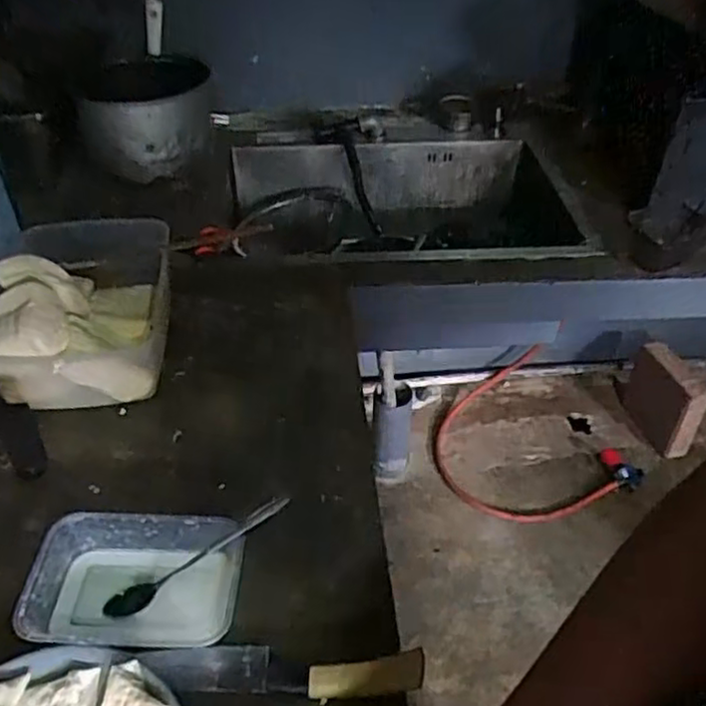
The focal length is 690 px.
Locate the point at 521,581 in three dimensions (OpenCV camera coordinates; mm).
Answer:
(364, 495, 1499)

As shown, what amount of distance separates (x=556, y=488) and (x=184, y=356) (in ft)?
3.800

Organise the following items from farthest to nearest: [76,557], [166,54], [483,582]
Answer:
[483,582], [166,54], [76,557]

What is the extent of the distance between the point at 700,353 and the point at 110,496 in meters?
1.735

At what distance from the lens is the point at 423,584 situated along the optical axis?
58.49 inches

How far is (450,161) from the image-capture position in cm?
130.4

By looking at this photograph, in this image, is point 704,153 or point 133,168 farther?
point 133,168

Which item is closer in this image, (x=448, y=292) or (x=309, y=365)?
(x=309, y=365)

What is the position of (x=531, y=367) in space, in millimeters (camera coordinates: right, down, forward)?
(503, 41, 1947)

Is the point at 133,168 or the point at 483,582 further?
the point at 483,582

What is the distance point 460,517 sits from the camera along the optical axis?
1.628 meters

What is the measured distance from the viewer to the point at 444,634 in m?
1.412

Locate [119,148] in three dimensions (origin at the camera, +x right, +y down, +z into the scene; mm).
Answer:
(-372, -326, 1101)

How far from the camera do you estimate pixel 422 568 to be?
4.967ft

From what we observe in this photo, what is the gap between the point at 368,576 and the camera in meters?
0.643

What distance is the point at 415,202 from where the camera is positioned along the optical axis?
134.4cm

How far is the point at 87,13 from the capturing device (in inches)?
42.07

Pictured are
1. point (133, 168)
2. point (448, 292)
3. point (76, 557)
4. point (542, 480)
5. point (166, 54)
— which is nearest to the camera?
point (76, 557)

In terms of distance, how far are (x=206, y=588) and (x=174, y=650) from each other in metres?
0.067

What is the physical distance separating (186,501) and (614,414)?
1503 millimetres

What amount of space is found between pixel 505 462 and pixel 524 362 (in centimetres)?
33.5

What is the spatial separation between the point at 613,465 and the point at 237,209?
1.137 metres

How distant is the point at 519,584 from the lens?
1.492 metres
